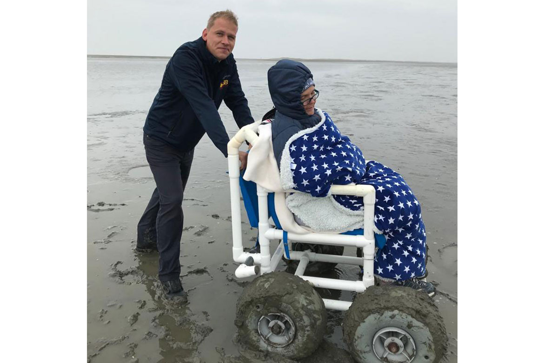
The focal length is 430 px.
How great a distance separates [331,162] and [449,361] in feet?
5.16

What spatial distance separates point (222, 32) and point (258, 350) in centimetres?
236

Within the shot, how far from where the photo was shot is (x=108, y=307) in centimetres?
360

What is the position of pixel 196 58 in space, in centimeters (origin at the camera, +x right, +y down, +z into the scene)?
(-59, -97, 340)

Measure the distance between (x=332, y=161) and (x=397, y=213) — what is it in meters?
0.54

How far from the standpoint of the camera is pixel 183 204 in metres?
5.86

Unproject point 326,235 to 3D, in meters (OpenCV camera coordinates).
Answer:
(0.37, 0.36, 2.89)

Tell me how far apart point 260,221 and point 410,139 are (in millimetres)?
7586

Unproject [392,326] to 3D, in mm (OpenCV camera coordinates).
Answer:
(727, 872, 2604)

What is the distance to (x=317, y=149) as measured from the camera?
2.83 meters

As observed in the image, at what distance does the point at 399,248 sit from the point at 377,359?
725 millimetres

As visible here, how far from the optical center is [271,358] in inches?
113

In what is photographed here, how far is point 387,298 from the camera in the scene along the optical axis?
8.64 feet

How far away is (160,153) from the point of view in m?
3.69

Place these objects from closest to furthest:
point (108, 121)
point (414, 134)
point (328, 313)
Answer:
point (328, 313) → point (414, 134) → point (108, 121)

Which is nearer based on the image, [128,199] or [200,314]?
[200,314]

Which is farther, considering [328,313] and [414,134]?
[414,134]

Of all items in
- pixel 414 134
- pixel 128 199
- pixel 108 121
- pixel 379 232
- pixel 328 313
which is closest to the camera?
pixel 379 232

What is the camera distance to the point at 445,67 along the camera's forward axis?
168ft

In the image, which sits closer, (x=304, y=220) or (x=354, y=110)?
(x=304, y=220)

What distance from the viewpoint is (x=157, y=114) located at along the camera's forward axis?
3.70 meters

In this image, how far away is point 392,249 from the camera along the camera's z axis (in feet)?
9.63

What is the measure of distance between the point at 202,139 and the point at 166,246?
6246 mm
